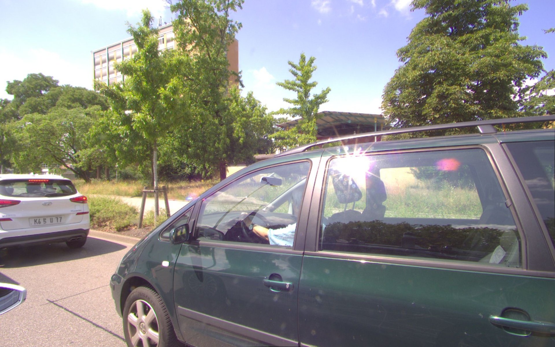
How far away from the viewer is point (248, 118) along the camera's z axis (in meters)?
18.1

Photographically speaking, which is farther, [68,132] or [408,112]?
[68,132]

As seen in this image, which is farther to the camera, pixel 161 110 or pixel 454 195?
pixel 161 110

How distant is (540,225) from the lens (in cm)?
230

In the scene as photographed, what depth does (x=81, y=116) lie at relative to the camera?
94.2ft

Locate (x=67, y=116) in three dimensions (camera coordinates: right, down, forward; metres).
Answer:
(-20.11, -5.75, 27.14)

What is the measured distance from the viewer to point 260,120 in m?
17.6

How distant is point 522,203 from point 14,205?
6956mm

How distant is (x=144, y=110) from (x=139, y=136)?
0.69 m

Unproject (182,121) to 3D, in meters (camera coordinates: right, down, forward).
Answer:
(-2.89, -1.69, 8.61)

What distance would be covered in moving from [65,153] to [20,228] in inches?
1093

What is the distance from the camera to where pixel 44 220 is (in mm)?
5441

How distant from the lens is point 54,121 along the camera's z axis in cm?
2633

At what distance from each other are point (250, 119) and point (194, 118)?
8567 millimetres

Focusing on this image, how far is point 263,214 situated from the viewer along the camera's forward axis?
3302mm

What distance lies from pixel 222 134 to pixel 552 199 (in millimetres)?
18922

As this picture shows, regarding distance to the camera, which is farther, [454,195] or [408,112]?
[408,112]

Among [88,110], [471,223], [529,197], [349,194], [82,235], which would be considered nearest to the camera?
[529,197]

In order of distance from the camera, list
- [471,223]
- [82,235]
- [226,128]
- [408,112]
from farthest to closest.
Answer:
1. [226,128]
2. [408,112]
3. [82,235]
4. [471,223]

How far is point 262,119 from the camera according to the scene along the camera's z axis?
1767 centimetres

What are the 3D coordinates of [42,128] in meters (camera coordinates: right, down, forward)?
(-22.00, -4.50, 26.54)

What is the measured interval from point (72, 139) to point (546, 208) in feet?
110

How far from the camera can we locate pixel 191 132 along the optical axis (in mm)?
18923
